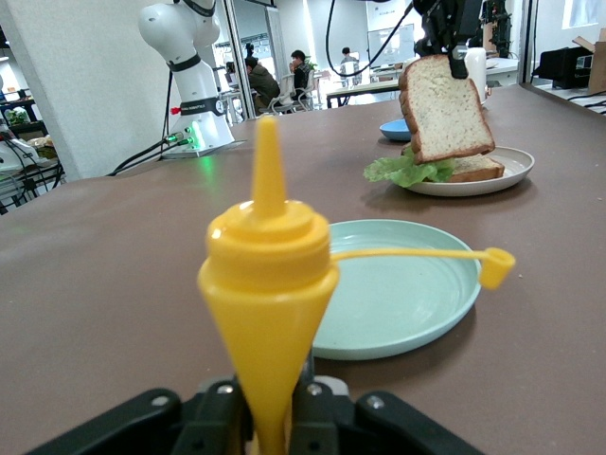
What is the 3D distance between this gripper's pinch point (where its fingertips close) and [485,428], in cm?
11.6

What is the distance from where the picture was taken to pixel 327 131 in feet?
3.56

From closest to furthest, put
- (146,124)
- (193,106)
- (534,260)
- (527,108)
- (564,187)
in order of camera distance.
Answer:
(534,260) → (564,187) → (527,108) → (193,106) → (146,124)

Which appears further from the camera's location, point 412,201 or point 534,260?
point 412,201

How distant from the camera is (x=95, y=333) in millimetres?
322

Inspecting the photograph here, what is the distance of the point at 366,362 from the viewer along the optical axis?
242 mm

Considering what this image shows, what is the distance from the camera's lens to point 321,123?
1240mm

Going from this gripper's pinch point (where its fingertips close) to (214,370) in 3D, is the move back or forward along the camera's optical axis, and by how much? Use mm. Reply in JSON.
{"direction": "forward", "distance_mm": 96}

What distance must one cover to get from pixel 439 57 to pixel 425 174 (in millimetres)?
171

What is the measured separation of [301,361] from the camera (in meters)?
0.11

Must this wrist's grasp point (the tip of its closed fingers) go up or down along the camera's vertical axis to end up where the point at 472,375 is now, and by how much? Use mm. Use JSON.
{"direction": "down", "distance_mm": 29}

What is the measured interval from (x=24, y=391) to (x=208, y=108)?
93.7cm

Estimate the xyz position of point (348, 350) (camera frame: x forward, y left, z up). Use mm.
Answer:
(223, -26, -74)

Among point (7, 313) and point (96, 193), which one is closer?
point (7, 313)

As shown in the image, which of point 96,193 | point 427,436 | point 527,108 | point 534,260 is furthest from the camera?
point 527,108

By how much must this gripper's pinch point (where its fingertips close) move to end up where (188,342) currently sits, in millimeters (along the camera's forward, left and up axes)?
(128, 82, -31)

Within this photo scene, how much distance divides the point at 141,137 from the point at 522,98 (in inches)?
50.53

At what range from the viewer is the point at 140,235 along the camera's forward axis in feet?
1.74

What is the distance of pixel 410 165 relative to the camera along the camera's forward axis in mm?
496

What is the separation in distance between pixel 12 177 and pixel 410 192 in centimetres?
148.3

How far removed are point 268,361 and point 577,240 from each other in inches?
14.13

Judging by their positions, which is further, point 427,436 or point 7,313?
point 7,313

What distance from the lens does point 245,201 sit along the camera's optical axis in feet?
1.98

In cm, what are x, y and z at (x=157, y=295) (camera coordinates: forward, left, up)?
(36.7, 14.8, -6.6)

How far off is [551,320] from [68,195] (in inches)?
36.26

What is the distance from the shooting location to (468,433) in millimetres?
189

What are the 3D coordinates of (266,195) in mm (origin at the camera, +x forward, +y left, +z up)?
(96, 10, 9)
